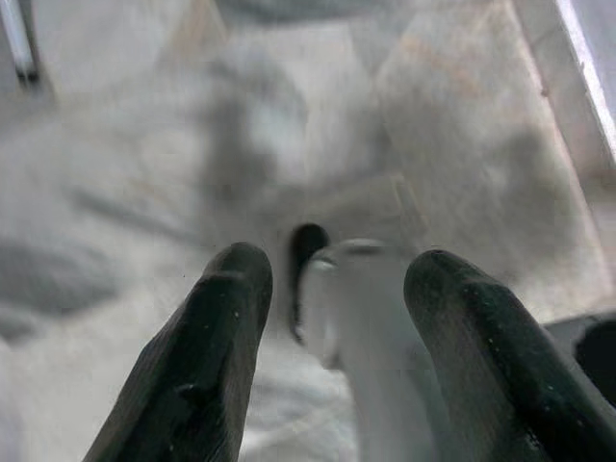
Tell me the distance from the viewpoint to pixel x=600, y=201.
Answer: Seen from the camera, pixel x=600, y=201 lies at a depth of 0.660 metres.
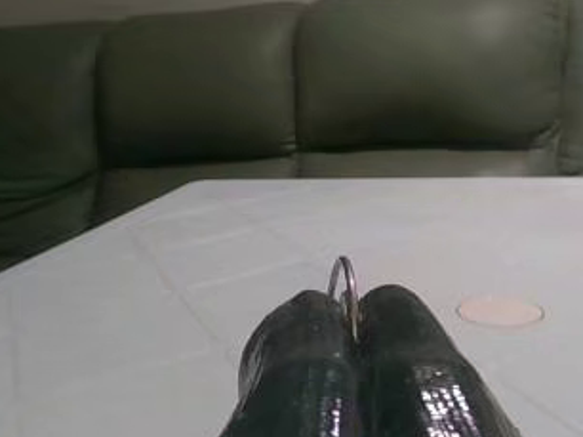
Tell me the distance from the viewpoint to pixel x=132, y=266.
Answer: Seen from the camera, pixel x=132, y=266 lies at a depth of 0.586 metres.
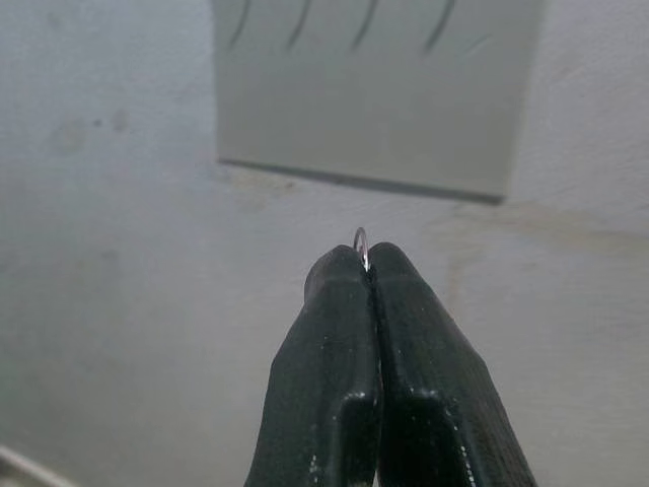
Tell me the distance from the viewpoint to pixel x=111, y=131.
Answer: Seen from the camera, pixel x=111, y=131 lies at a depth of 0.481 metres.
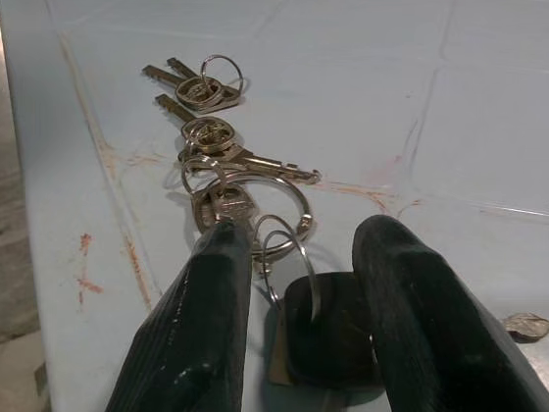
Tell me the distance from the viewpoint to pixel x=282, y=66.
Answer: Seen from the camera, pixel x=282, y=66 lies at a depth of 0.205 metres.
